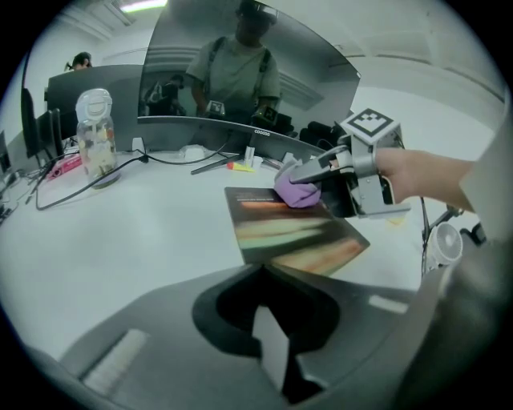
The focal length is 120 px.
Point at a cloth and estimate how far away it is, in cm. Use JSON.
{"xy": [298, 195], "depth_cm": 20.2}
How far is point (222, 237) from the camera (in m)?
0.137
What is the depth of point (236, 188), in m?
0.235
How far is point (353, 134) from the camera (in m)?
0.123
